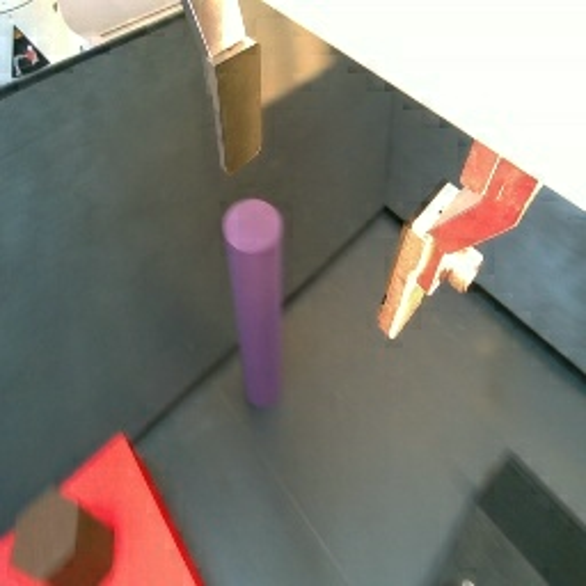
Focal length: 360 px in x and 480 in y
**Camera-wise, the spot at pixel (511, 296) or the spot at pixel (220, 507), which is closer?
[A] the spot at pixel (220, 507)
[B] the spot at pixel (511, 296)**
A

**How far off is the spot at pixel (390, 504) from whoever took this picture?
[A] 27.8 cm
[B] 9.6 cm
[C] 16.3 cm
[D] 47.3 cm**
A

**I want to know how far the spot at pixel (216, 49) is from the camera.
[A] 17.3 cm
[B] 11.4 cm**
B

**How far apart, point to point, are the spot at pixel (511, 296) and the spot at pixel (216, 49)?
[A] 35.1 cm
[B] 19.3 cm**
A

